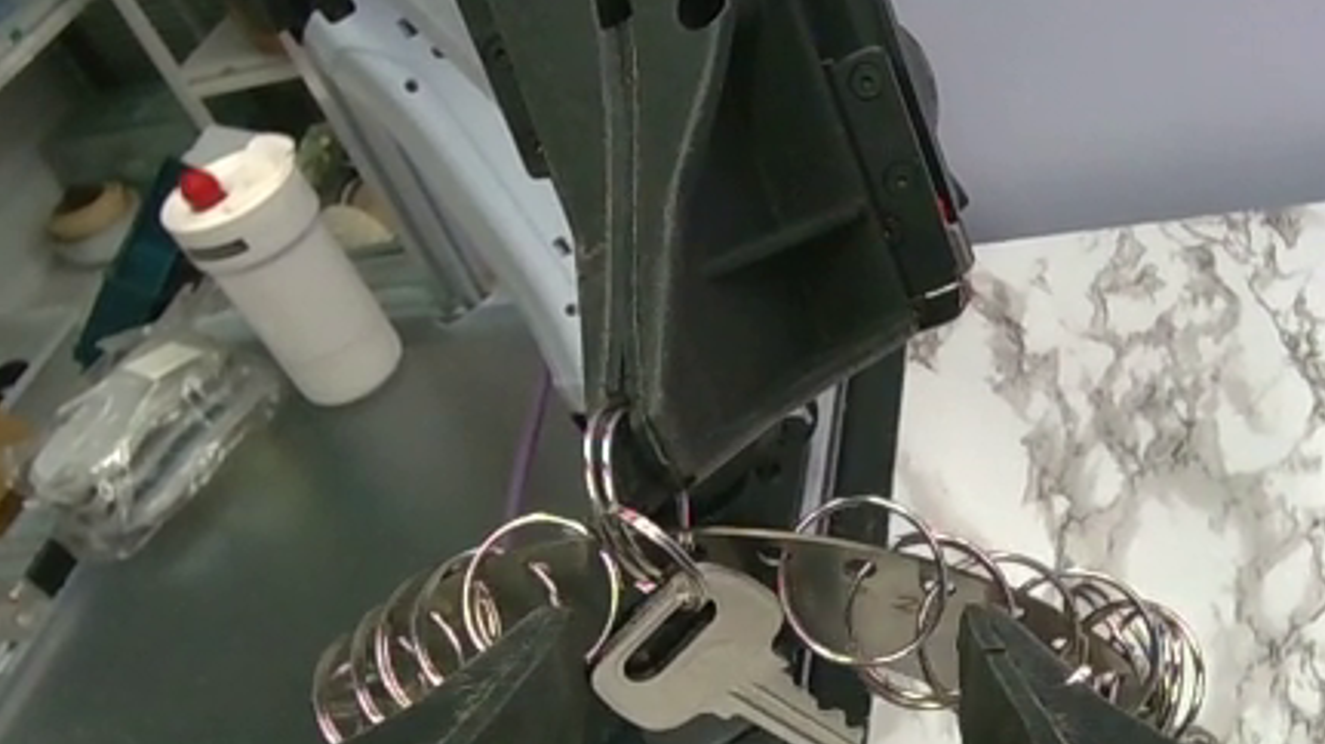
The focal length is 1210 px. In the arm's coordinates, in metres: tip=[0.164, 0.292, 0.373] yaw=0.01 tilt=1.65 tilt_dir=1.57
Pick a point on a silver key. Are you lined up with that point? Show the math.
Silver key: at (730, 671)
Where the gripper would land if it went straight down: (776, 653)
Offset right in the picture: about -0.008 m
Offset up in the picture: about 0.002 m
Picture right, in the arm's axes = (cos(yaw), sin(yaw)) = (cos(0.01), sin(0.01)) = (1.000, 0.010)
Picture up, in the arm's axes = (-sin(yaw), cos(yaw)) = (-0.010, 1.000)
Move = offset right * picture right + offset up * picture up = -0.008 * (1.000, 0.010) + 0.002 * (-0.010, 1.000) = (-0.008, 0.002) m
New position = tip + move = (0.164, 0.292) + (-0.008, 0.002) = (0.156, 0.294) m
Length of the move = sqrt((-0.008)^2 + 0.002^2) = 0.008 m
Lined up (within 0.02 m)? 0.008 < 0.02, so yes
